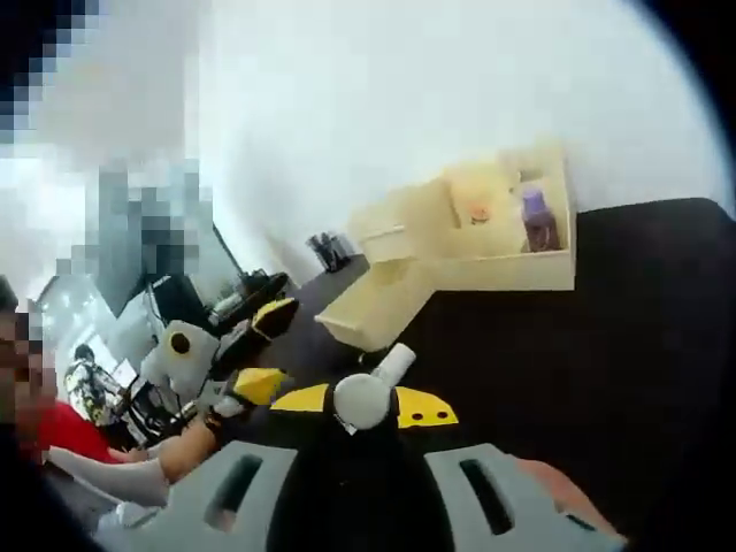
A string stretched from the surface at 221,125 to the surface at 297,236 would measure 77.6 cm.
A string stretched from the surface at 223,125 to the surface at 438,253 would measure 125.7 cm.
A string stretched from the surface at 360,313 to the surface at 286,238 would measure 88.3 cm.
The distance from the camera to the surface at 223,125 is 92.8 cm.
